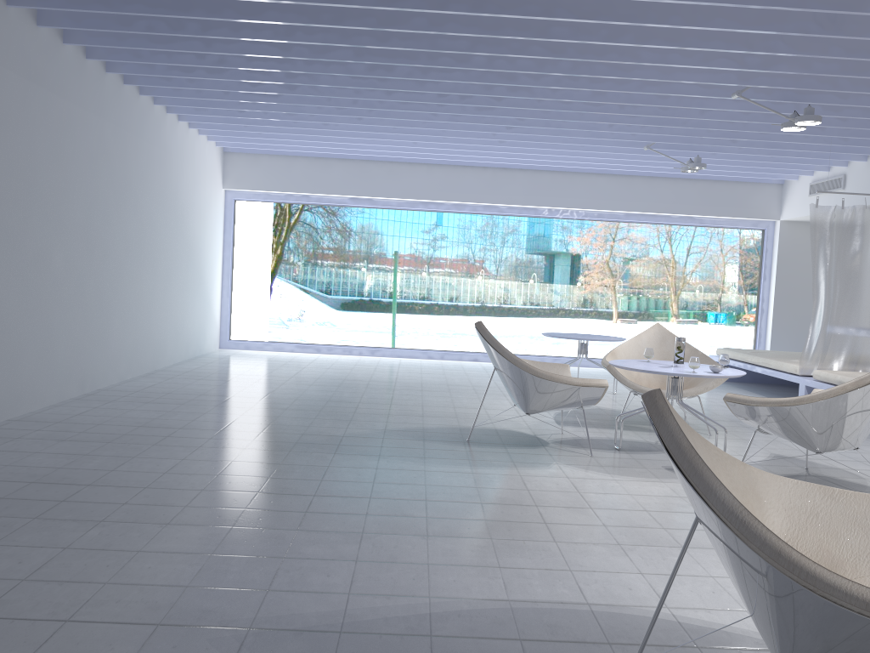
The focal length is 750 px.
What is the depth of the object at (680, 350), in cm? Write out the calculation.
Opposite edges: (681, 337), (678, 364)
Physical span: about 17.4 cm
Apparent span = sqrt((681 - 678)^2 + (364 - 337)^2) = 27 px
Distance from the camera = focal length * physical span / apparent span = 750 * 17.4 / 27 = 483.3 cm
